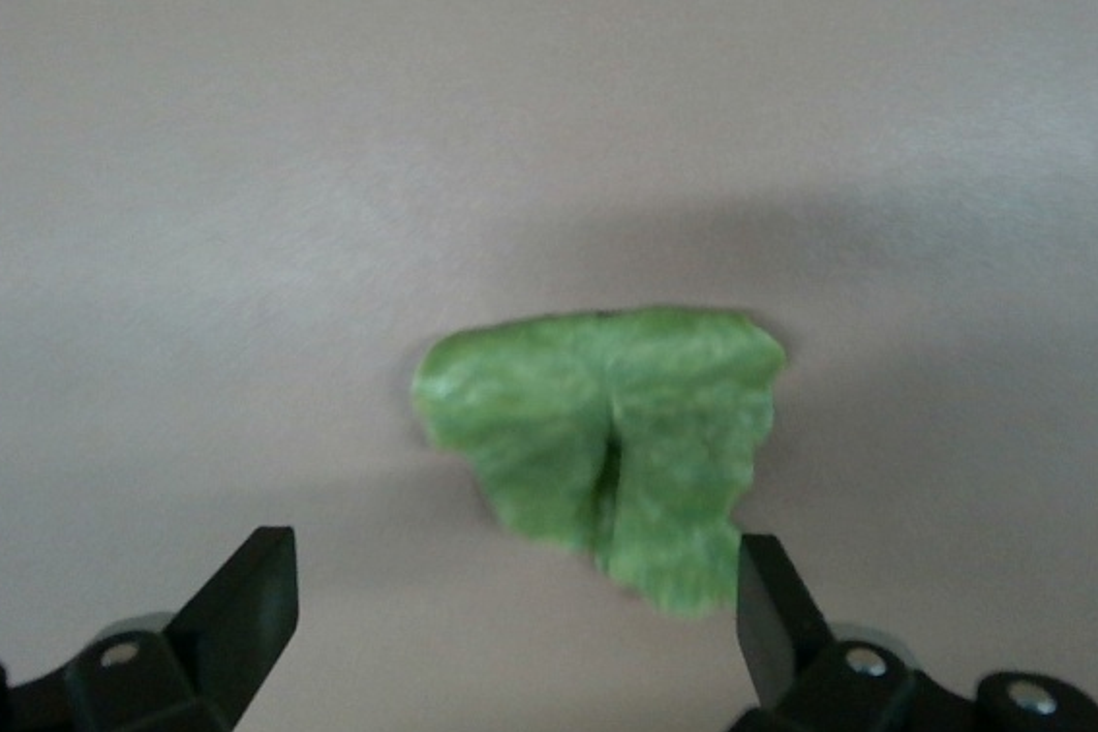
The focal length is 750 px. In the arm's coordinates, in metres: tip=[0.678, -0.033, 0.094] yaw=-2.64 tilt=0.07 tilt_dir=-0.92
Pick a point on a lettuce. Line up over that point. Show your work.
Lettuce: at (609, 442)
Spot straight below the gripper: (538, 465)
Gap right in the image ≈ 0.024 m
Gap up in the image ≈ 0.008 m
Image right, in the arm's axes = (cos(yaw), sin(yaw)) = (cos(-2.64), sin(-2.64)) = (-0.877, -0.481)
Image up, in the arm's axes = (-sin(yaw), cos(yaw)) = (0.481, -0.877)
Move = gap right × image right + gap up × image up = 0.024 × (-0.877, -0.481) + 0.008 × (0.481, -0.877) = (-0.017, -0.019) m
Target = tip + move = (0.678, -0.033) + (-0.017, -0.019) = (0.661, -0.052) m
Distance to move = √((-0.017)² + (-0.019)²) = 0.025 m
Already lined up (within 0.02 m)? 0.025 ≥ 0.02, so no
